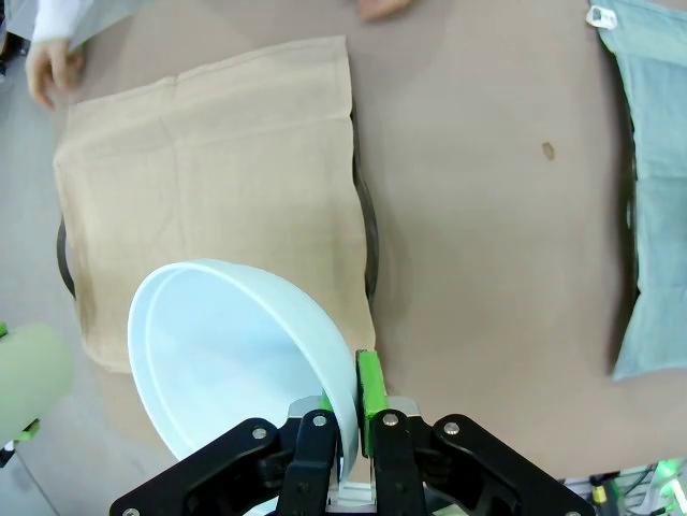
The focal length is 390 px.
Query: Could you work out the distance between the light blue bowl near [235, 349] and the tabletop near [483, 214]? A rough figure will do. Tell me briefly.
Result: About 242 millimetres apart.
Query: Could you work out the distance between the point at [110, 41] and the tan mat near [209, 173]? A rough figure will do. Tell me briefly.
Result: About 253 millimetres apart.
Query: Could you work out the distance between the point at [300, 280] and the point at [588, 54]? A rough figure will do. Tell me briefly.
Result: About 347 millimetres apart.
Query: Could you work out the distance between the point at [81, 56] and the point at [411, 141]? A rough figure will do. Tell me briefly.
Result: About 456 millimetres apart.
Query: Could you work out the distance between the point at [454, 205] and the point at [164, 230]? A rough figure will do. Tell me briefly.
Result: About 302 millimetres apart.
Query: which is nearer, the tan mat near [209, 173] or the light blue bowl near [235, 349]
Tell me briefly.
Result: The light blue bowl, I think.
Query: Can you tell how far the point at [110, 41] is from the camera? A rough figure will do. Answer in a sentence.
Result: The depth is 373 millimetres.
